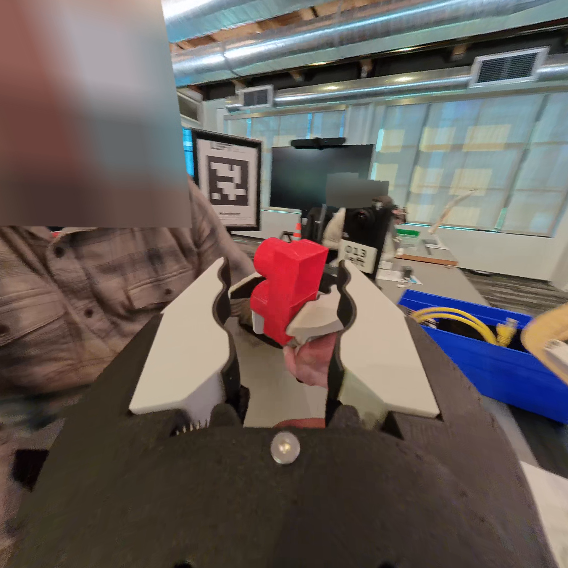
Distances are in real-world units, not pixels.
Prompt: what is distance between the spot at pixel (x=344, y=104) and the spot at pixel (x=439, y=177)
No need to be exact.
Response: 224 cm or so.

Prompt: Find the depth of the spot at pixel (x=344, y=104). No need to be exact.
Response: Around 453 cm.

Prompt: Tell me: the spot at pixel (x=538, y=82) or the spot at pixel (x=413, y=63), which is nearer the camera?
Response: The nearer one is the spot at pixel (x=538, y=82).

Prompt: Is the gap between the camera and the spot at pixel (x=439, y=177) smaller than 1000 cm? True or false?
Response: True.

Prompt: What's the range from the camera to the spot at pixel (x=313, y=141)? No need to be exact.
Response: It's about 358 cm away.

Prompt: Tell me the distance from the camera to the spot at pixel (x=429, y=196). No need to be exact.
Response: Approximately 443 cm.

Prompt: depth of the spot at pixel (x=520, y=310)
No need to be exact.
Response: About 284 cm.

